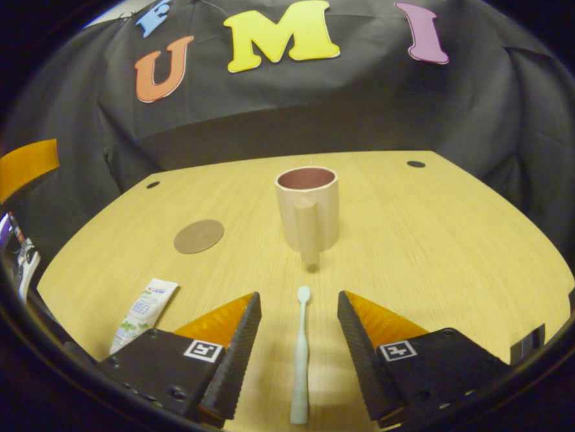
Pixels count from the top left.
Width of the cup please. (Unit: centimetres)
6.6
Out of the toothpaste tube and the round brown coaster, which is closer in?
toothpaste tube
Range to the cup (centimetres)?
21.2
